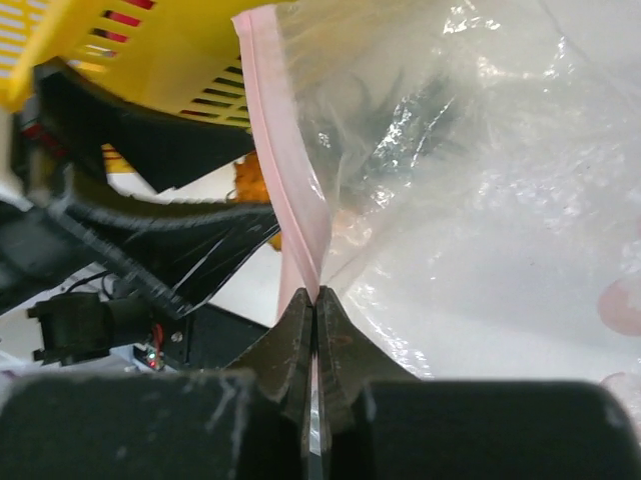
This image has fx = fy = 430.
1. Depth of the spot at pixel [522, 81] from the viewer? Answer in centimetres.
29.2
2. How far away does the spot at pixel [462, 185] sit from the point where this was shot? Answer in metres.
0.312
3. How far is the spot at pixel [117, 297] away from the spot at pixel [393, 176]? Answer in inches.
19.4
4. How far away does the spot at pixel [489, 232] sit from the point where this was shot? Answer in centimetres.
30.5
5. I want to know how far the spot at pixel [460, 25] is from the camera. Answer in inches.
12.0
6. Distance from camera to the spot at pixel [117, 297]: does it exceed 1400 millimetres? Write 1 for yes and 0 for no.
0
